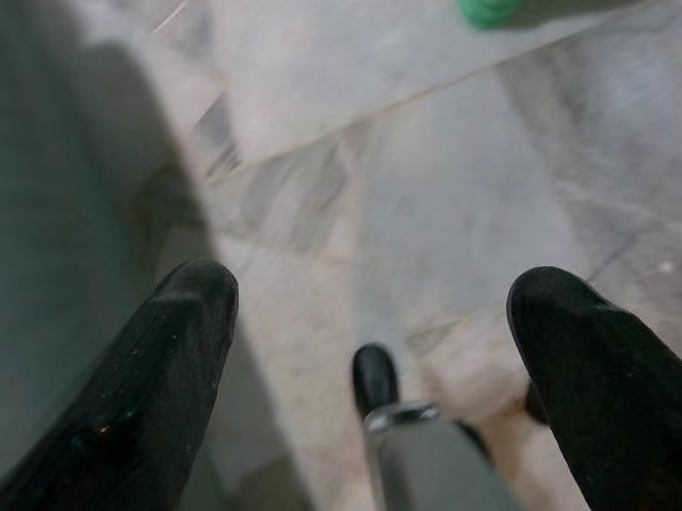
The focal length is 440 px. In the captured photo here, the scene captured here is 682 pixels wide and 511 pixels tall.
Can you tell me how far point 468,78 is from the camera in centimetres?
70.2

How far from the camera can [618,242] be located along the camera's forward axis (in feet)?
2.267

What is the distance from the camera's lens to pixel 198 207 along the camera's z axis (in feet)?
2.311

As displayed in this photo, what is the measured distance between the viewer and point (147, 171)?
719 mm

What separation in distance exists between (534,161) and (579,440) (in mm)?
702

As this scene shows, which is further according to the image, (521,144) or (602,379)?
(521,144)

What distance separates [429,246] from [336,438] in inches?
13.20

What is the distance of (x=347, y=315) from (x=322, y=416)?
163 mm

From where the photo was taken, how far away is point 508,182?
2.280 ft

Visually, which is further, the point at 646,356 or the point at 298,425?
the point at 298,425

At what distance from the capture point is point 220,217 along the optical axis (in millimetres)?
701

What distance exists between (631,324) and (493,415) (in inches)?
26.84

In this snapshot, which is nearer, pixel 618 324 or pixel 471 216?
pixel 618 324

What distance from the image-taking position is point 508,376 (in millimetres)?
683

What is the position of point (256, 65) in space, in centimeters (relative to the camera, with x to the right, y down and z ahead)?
(-13.9, -31.2, 70.9)

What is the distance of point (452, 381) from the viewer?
2.239 feet

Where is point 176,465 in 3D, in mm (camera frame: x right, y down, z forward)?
(-26, 34, 70)

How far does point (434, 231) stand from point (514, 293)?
1.966ft

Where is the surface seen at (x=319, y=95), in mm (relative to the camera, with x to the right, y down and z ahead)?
(-36, -261, 705)

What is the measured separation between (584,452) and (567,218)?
70.3cm

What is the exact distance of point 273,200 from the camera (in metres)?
0.699
